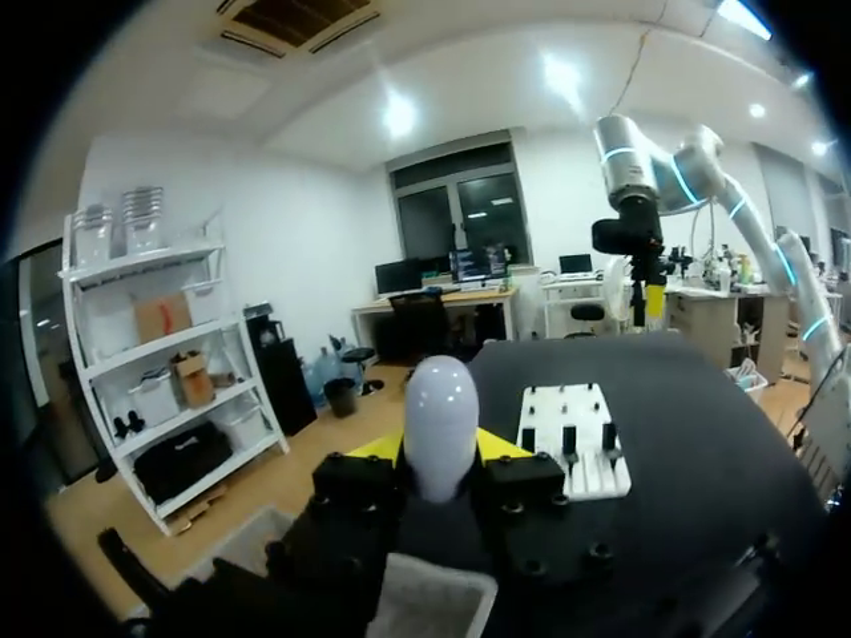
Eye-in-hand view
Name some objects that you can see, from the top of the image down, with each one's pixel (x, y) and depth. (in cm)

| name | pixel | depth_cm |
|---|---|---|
| computer monitor | [575, 263] | 247.5 |
| computer monitor | [478, 263] | 270.5 |
| computer monitor | [394, 277] | 312.3 |
| clear plastic container | [205, 301] | 116.1 |
| black office chair | [580, 311] | 204.3 |
| wooden desk | [362, 315] | 306.2 |
| black cabinet | [278, 363] | 178.7 |
| black trash can | [339, 392] | 201.3 |
| clear plastic container | [245, 431] | 137.4 |
| white pegboard | [596, 472] | 27.9 |

